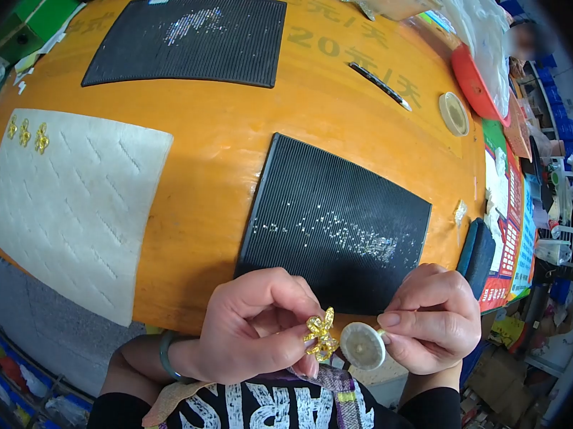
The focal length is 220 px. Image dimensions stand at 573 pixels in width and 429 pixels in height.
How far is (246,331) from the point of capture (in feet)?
0.39

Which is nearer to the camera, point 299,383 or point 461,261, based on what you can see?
point 299,383

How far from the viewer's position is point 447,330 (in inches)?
3.33

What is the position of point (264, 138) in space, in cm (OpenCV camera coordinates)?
(-1.8, -6.3, 17.5)

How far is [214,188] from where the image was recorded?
0.542ft

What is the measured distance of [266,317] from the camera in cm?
14.3

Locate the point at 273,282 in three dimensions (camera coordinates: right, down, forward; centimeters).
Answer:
(-0.7, 3.8, 11.8)

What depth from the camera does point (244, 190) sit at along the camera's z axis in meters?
0.17

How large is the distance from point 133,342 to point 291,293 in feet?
0.83

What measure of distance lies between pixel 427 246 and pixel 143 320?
321 millimetres

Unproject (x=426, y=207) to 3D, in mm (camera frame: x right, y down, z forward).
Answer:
(164, -10, 221)

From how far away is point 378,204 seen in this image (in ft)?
0.67

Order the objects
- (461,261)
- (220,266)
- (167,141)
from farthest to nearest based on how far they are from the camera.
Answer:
(461,261)
(220,266)
(167,141)

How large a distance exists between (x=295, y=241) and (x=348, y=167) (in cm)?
8.4

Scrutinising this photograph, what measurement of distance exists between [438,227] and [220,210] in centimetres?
26.1

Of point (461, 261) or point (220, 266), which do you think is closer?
point (220, 266)

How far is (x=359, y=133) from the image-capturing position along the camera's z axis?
0.20m

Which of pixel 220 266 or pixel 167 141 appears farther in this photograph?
pixel 220 266

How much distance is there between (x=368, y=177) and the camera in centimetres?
20.0

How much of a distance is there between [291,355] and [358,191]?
0.495ft

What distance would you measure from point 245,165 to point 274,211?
0.04m

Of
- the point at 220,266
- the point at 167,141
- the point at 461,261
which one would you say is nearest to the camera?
the point at 167,141

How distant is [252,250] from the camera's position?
6.74 inches
